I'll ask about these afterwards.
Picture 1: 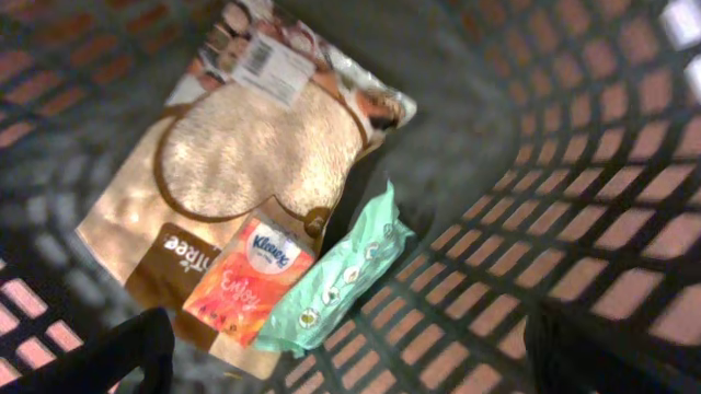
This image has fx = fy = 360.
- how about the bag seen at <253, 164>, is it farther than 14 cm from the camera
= yep
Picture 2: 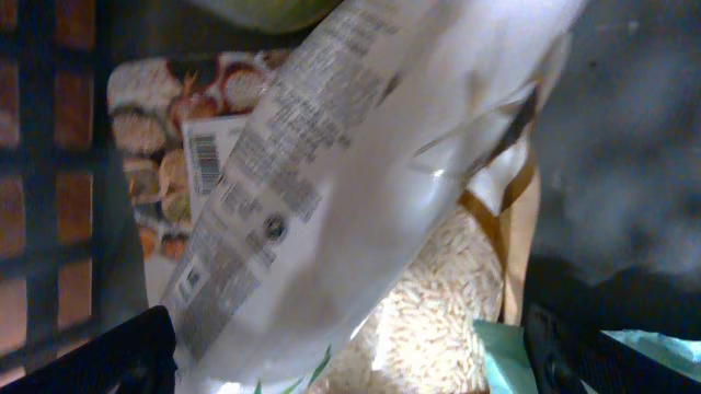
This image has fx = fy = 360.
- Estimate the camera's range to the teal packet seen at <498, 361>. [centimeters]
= 9.9
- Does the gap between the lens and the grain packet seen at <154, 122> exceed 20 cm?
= nope
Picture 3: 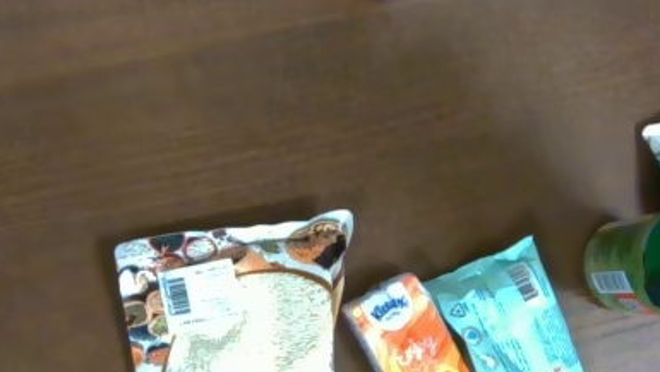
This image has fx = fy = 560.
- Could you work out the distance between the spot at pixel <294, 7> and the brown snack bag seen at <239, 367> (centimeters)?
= 25.9
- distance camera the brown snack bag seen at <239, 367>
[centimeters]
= 33.7
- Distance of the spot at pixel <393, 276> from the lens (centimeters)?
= 39.0
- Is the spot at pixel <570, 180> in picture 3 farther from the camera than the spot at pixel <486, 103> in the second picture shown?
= yep
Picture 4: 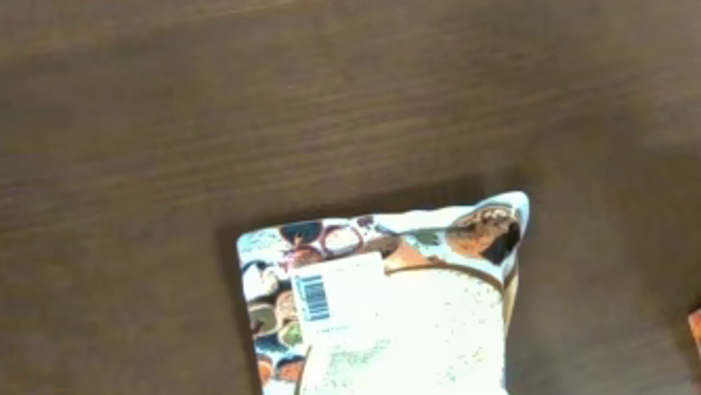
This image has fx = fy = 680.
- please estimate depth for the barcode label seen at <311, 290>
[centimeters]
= 36.2
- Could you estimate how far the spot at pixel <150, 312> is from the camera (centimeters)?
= 37.1
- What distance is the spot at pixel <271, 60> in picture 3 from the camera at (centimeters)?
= 40.5
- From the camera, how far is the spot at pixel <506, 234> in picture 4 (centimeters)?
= 35.2
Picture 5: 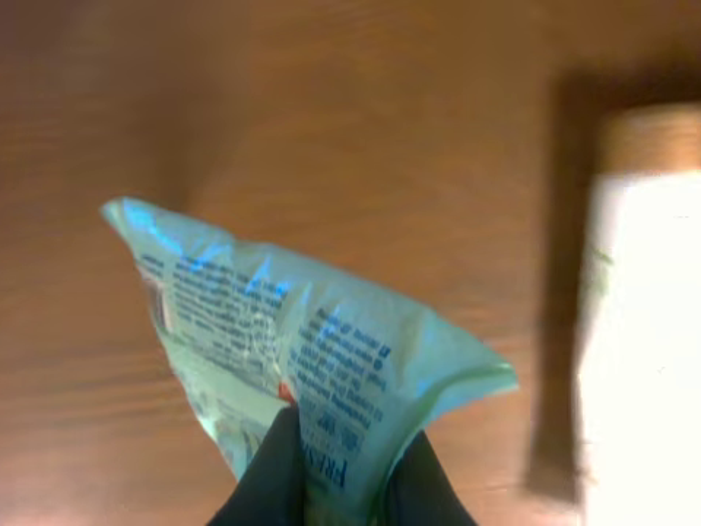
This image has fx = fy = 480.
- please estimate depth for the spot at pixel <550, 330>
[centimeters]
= 24.2
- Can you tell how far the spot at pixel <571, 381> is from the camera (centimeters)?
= 24.3
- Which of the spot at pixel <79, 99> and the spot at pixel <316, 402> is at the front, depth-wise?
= spot at pixel <316, 402>
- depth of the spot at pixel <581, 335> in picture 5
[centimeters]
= 24.1
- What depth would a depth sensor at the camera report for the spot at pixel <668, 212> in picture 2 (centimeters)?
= 10.6
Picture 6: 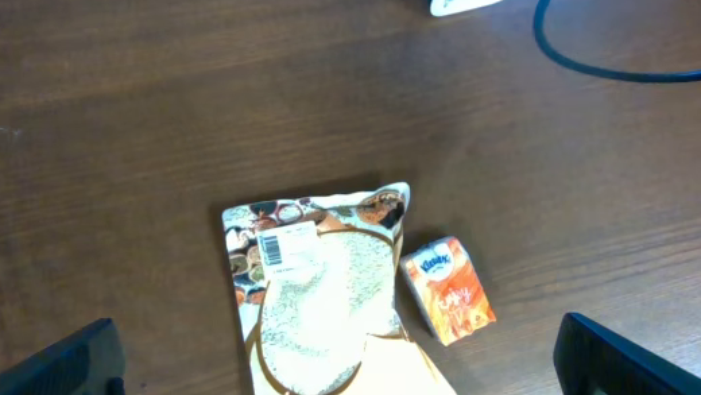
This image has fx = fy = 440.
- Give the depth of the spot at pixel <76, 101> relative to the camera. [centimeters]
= 36.5
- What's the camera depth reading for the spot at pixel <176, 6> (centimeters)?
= 38.7
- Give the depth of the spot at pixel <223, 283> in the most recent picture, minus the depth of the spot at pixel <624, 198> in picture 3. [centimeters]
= -8.1
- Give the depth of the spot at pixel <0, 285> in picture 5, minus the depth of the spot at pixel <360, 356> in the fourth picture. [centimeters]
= -7.5
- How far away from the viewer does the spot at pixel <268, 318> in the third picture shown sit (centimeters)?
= 34.2
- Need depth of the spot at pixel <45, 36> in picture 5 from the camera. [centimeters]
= 26.5
